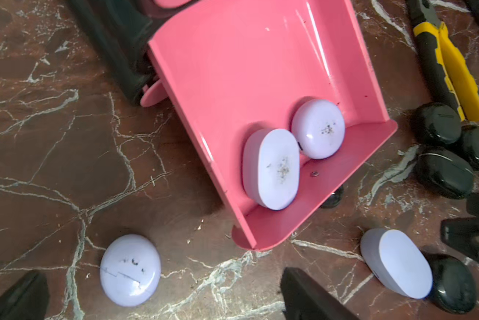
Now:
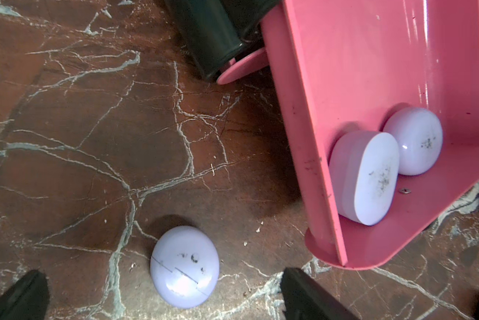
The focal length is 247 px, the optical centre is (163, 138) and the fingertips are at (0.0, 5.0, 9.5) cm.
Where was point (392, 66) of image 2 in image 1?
[290, 67]
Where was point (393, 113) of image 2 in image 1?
[298, 107]
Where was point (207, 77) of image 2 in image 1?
[132, 102]
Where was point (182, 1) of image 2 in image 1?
[99, 43]
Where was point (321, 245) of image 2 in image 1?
[239, 233]
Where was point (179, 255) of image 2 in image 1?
[121, 261]
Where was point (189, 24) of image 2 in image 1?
[107, 62]
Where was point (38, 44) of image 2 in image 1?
out of view
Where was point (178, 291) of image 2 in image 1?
[123, 292]
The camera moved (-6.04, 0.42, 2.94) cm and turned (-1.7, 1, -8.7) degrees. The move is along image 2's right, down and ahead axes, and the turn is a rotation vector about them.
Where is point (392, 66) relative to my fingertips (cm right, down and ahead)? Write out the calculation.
Match in image 1: (290, 67)
Lens distortion: small
Corrected for the turn = (290, 67) rotated by (1.7, -1, 8.7) degrees = (295, 79)
Parallax in x = 295 − 392 = -97 px
Pixels from centre = 295 − 163 = 132 px
Depth = (focal length × move right − pixels from centre × move ahead) ÷ parallax = (247 × (-6.04) − 132 × 2.94) ÷ (-97) = (-1491.88 − 388.08) ÷ (-97) = -1879.96 ÷ (-97) = 19.4 cm
Right of the camera ≈ 18.0 cm
Down from the camera ≈ -5.4 cm
Offset = (right, down, depth) − fingertips = (18.0, -5.4, 19.4) − (0.0, 5.0, 9.5) = (18.0, -10.4, 9.9) cm
Between the fingers? no
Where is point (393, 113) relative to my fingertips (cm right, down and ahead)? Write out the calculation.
Match in image 1: (298, 107)
Lens distortion: small
Corrected for the turn = (298, 107) rotated by (1.7, -1, 8.7) degrees = (297, 120)
Parallax in x = 297 − 393 = -96 px
Pixels from centre = 297 − 163 = 134 px
Depth = (focal length × move right − pixels from centre × move ahead) ÷ parallax = (247 × (-6.04) − 134 × 2.94) ÷ (-96) = (-1491.88 − 393.96) ÷ (-96) = -1885.84 ÷ (-96) = 19.6 cm
Right of the camera = (x − centre x) × depth ÷ focal length = (393 − 163) × 19.6 ÷ 247 = 18.3 cm
Down from the camera = (y − centre y) × depth ÷ focal length = (113 − 138) × 19.6 ÷ 247 = -2.0 cm
Offset = (right, down, depth) − fingertips = (18.3, -2.0, 19.6) − (0.0, 5.0, 9.5) = (18.3, -7.0, 10.1) cm
Between the fingers? no
